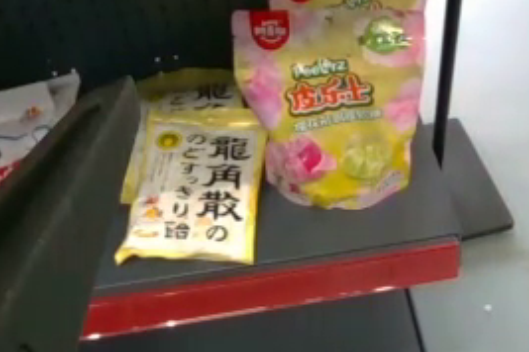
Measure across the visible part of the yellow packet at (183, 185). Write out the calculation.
True size ~ 11.9 cm
Endpoints: (139, 185), (258, 185)
Size in pixels = 258 - 139 = 119 px
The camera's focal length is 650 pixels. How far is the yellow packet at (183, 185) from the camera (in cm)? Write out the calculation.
Distance from the camera = focal length * true size / size in pixels = 650 * 11.9 / 119 = 65.0 cm
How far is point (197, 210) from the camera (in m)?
0.641
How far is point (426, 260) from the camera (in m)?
0.642
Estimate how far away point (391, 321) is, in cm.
101.0
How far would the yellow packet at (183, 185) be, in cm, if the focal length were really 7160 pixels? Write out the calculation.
Distance from the camera = focal length * true size / size in pixels = 7160 * 11.9 / 119 = 716.0 cm
